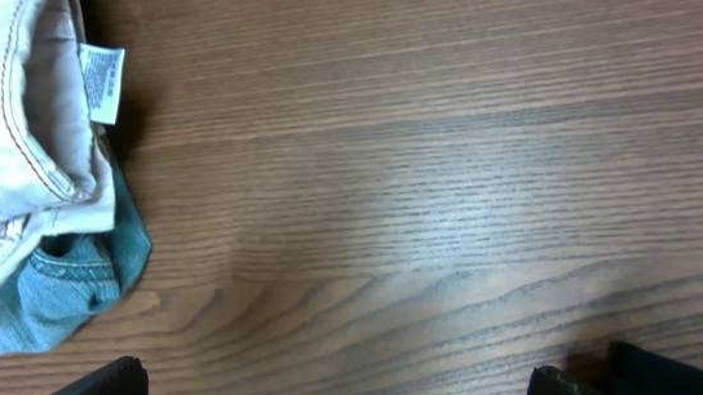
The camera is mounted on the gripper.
The distance between the camera and the small white tag comes out to 8.0 inches.
At full length, the small white tag measures close to 1.4 inches.
Looking through the camera, the light blue garment is about 8.2 inches away.
